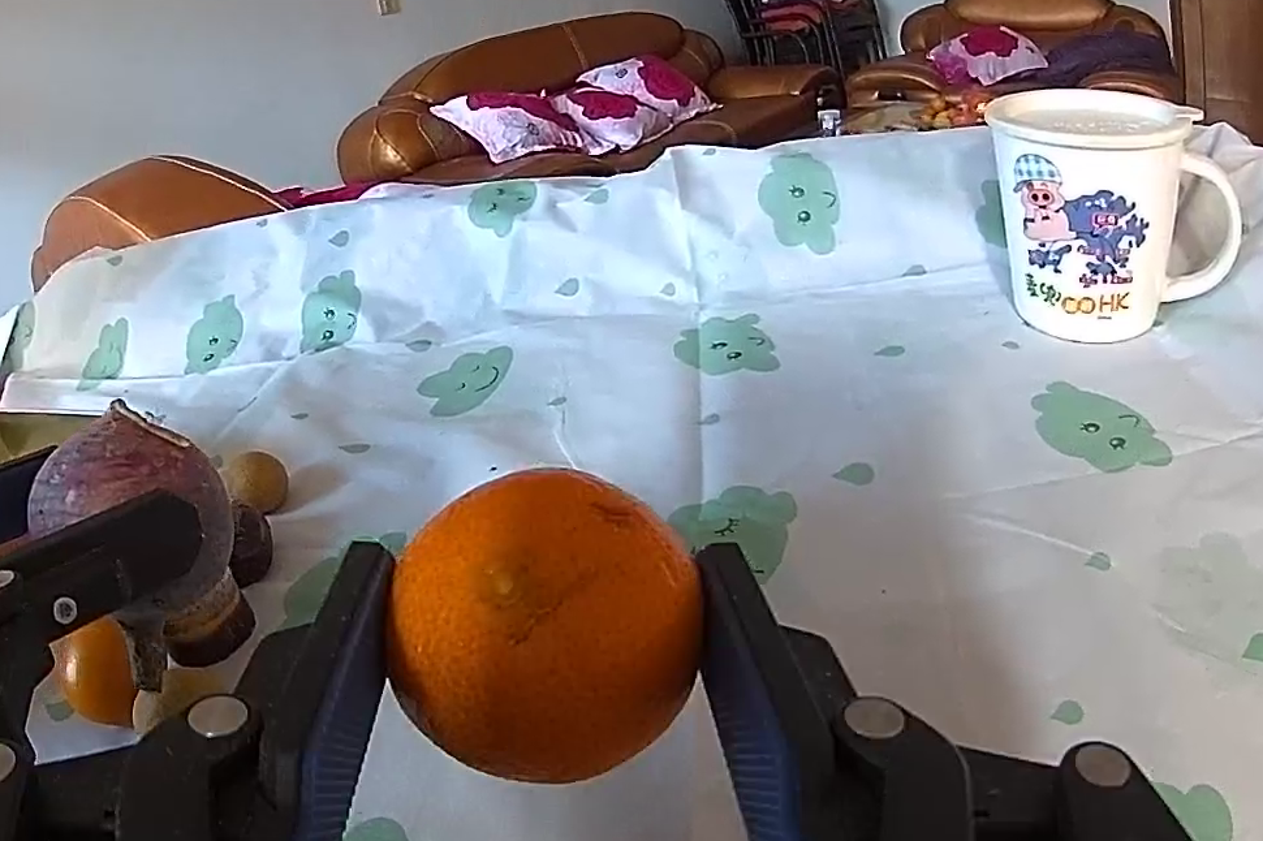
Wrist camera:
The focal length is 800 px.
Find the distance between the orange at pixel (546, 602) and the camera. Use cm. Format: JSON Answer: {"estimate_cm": 9.7}
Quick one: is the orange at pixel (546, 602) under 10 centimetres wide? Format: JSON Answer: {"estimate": true}
